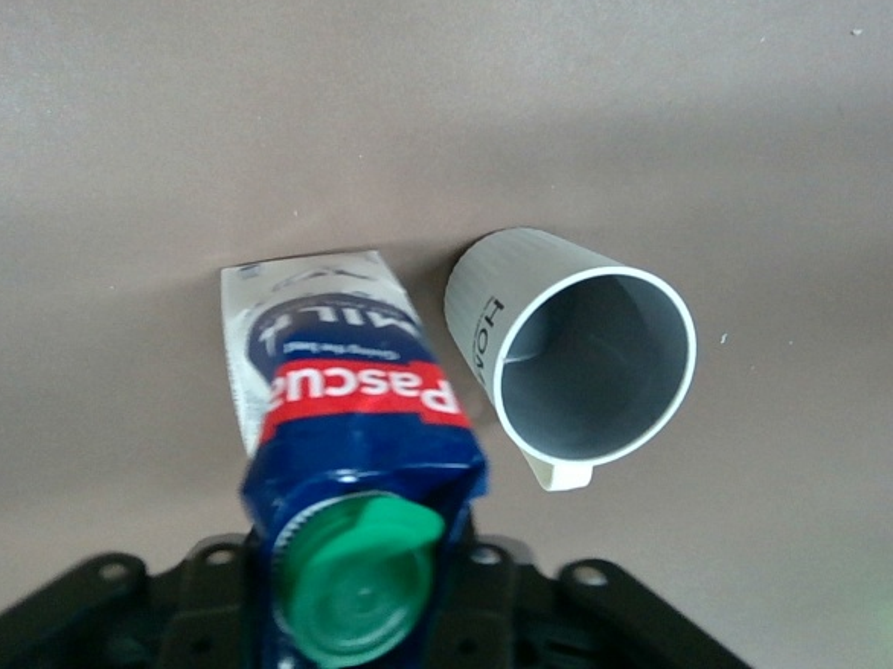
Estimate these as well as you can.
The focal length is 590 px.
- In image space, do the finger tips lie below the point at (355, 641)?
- No.
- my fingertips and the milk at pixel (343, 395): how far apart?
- 5.2 centimetres.
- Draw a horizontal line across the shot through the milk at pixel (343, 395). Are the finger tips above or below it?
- Below.
